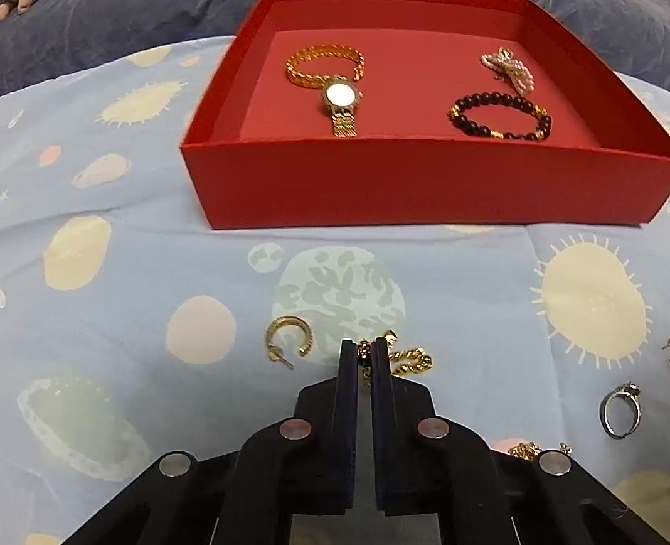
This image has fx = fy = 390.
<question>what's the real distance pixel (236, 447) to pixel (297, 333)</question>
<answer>4.8 centimetres</answer>
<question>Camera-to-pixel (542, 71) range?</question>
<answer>26.2 centimetres</answer>
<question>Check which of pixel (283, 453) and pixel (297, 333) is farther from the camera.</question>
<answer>pixel (297, 333)</answer>
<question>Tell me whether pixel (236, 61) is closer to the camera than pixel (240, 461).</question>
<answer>no</answer>
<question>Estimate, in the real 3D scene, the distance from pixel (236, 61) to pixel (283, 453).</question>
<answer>20.6 centimetres</answer>
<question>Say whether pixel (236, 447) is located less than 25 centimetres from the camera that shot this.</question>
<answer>yes</answer>
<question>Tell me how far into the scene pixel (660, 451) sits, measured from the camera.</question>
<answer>10.7 centimetres</answer>
